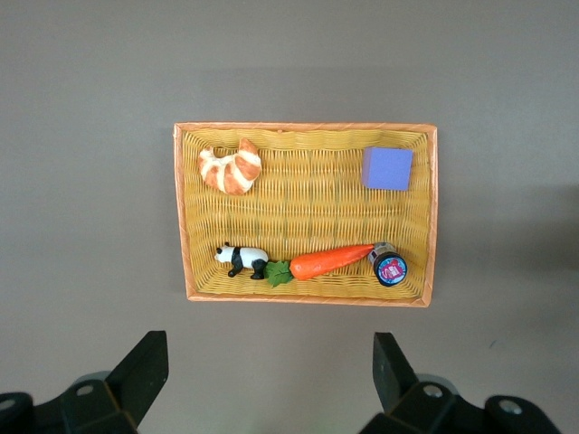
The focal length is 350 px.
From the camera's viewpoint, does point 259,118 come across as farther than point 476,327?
No

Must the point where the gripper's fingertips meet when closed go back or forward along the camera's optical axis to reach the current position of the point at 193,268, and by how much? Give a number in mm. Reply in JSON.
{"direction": "forward", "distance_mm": 411}

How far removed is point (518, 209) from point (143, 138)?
644mm

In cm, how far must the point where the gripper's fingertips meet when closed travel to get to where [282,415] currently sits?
59.4

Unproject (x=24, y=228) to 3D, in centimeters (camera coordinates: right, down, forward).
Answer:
(-48.3, 1.3, 62.8)

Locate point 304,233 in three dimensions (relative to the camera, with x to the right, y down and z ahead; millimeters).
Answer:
(21, 22, 604)

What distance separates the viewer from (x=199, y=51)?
1.851 ft

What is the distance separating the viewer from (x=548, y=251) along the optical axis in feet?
1.945

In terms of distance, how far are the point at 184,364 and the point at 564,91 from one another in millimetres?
802

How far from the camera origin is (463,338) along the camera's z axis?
62.7 cm

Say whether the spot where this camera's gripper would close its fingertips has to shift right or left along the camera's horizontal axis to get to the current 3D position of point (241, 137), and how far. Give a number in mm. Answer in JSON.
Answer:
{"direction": "left", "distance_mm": 70}

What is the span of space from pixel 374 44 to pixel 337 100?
103 millimetres

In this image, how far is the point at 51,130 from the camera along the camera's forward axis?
596 millimetres

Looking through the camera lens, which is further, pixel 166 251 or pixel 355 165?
pixel 166 251

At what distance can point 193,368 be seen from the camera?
26.01 inches

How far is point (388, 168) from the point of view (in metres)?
0.521

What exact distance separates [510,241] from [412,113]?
0.908ft

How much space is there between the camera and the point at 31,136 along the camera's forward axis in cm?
59.9

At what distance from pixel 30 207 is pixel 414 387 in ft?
2.377

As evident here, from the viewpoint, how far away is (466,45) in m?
0.545

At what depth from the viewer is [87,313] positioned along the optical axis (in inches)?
25.60

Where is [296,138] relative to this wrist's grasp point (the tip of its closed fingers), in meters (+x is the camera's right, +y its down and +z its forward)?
(0.016, -0.190, 0.382)

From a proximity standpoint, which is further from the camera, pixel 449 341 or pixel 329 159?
pixel 449 341

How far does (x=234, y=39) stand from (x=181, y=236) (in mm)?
327

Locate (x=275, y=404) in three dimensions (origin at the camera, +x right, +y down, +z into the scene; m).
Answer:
(-0.032, 0.351, 0.666)
